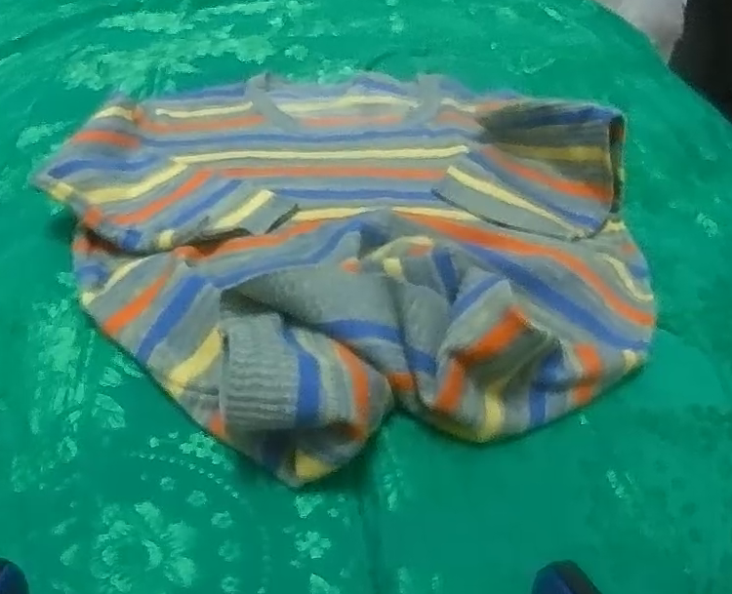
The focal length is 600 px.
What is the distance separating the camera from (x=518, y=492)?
0.26 m

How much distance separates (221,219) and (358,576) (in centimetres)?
23.4

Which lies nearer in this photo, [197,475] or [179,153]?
[197,475]

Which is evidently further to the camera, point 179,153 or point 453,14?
point 453,14

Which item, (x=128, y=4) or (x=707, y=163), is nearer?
(x=707, y=163)

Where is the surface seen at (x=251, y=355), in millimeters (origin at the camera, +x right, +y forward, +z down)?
(-44, 229, 22)

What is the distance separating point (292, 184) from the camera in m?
0.41

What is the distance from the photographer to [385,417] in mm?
282

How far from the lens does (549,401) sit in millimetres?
289

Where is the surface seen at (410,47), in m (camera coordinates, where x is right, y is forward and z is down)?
(0.055, 0.624, -0.275)

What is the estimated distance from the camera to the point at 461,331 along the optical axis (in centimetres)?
26.8

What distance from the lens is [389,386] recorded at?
0.27m

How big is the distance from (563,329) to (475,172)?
6.18 inches

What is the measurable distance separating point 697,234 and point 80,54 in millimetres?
623

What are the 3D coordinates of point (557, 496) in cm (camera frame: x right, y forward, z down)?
(9.3, 26.4, 9.0)

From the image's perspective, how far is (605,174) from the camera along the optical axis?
1.339 ft

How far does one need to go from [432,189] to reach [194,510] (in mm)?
279

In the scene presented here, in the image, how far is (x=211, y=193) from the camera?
0.39 metres

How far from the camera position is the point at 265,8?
0.69m

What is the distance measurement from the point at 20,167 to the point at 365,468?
35.9 centimetres

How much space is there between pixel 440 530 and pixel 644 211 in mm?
325

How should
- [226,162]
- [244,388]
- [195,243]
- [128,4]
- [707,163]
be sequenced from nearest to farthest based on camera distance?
[244,388] → [195,243] → [226,162] → [707,163] → [128,4]

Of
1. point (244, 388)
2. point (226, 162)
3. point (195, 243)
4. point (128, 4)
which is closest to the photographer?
point (244, 388)
